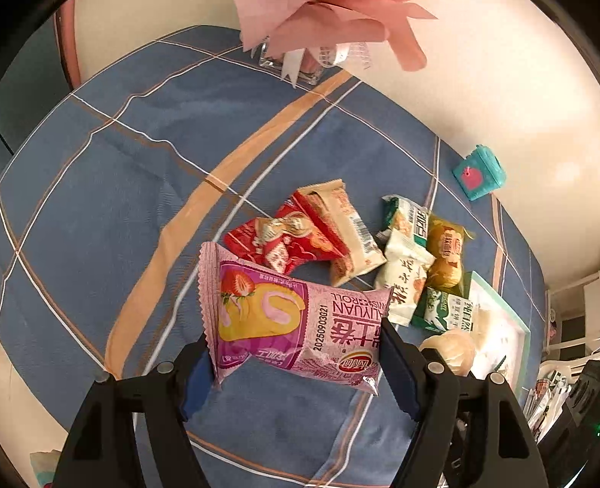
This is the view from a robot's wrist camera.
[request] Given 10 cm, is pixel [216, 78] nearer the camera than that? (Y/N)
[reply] N
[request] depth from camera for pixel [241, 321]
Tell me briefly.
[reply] Approximately 8.5 cm.
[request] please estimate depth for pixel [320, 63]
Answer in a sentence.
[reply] It's roughly 22.0 cm from the lens.
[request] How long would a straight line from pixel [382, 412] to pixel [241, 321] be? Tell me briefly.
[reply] Around 19.8 cm.
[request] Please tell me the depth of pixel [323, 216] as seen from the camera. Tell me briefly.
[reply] 19.3 cm from the camera.
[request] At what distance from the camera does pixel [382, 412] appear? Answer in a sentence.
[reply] It's roughly 18.0 cm from the lens.
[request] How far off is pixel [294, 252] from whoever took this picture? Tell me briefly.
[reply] 17.0 cm, roughly.
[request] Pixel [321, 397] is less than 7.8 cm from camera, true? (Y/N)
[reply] N
